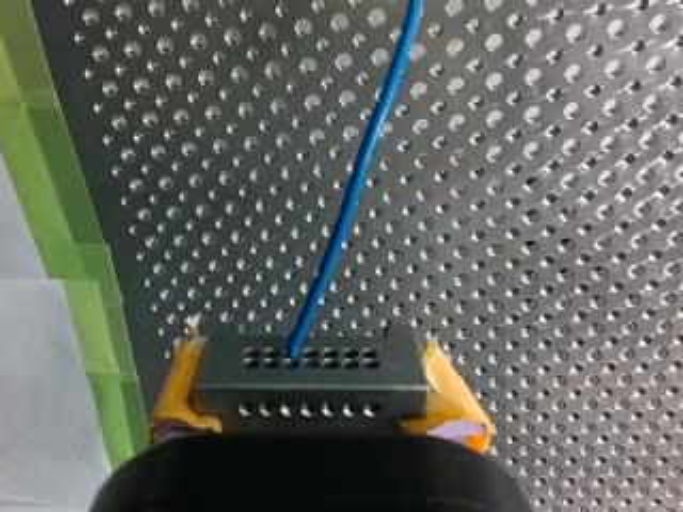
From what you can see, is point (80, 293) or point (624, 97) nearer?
point (624, 97)

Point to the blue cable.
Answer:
(359, 182)

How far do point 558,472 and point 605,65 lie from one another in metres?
0.286

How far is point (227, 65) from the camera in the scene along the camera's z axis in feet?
1.202

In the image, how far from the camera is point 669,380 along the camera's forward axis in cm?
43.0

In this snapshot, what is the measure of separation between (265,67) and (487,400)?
26.6 cm

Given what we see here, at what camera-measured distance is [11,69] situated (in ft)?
1.245

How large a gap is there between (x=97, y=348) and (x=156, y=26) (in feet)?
0.780

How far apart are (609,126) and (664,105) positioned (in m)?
0.028

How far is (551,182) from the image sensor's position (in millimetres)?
379

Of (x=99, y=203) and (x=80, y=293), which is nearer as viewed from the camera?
(x=99, y=203)

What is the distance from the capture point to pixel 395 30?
350mm

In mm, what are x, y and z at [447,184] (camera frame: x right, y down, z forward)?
(62, -42, 385)

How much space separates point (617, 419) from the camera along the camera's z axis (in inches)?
17.61

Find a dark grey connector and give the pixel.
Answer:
(310, 370)

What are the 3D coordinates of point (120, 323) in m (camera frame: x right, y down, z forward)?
(-0.159, 0.048, 0.454)

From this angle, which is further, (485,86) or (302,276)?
(302,276)

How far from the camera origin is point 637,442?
1.490 feet

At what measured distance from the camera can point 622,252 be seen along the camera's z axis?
0.394 meters
